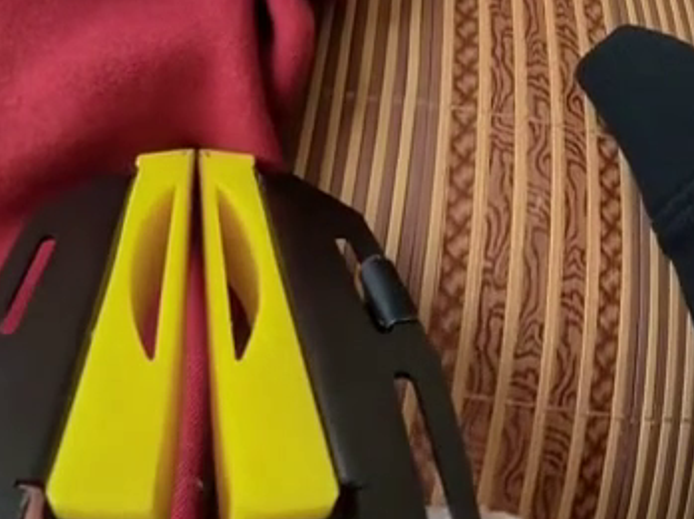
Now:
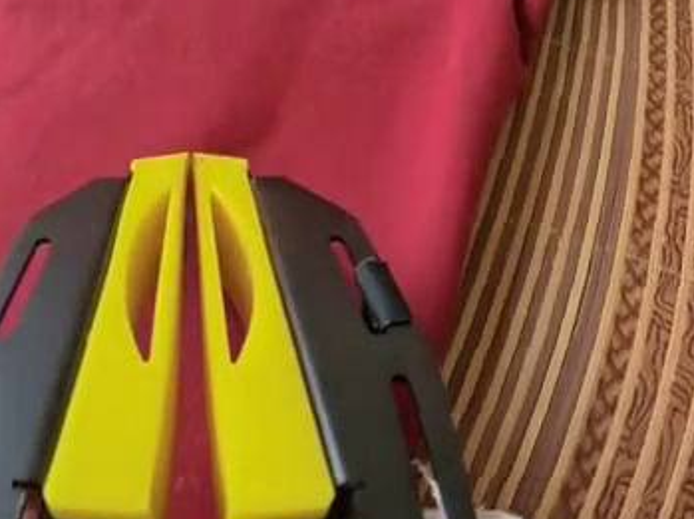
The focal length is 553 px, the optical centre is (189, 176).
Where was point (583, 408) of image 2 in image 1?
out of view
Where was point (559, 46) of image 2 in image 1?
[330, 100]
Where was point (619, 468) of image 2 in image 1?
out of view
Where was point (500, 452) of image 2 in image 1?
out of view
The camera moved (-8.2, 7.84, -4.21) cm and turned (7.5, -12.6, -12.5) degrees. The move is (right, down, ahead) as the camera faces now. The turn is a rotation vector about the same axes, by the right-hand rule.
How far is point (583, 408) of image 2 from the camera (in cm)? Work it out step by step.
Same point in image 1: out of view, so can't triangulate
Depth by eye ≈ 15.1 cm
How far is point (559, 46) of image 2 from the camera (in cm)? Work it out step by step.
Same point in image 1: (330, 100)
Lens distortion: too large to triangulate
Depth by eye ≈ 22.4 cm
